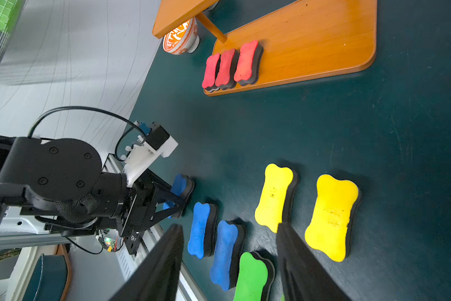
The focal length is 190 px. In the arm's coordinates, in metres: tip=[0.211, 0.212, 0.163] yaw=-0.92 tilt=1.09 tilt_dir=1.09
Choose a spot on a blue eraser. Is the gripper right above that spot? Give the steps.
Blue eraser: pixel (179, 185)
Spot straight below the gripper: (312, 237)
Offset right in the picture ~ -0.215 m
Offset up in the picture ~ 0.074 m
Picture right, in the arm's axes = (cos(yaw), sin(yaw)) = (cos(-0.92), sin(-0.92)) = (0.606, -0.796)
Picture up, in the arm's axes = (-sin(yaw), cos(yaw)) = (0.796, 0.606)
Move = offset right * picture right + offset up * picture up = -0.215 * (0.606, -0.796) + 0.074 * (0.796, 0.606) = (-0.071, 0.216) m
Target = tip + move = (0.211, 0.212) + (-0.071, 0.216) = (0.140, 0.428) m
Distance to move = sqrt((-0.071)**2 + 0.216**2) = 0.227 m
Lined up (within 0.02 m)? 0.227 >= 0.02, so no
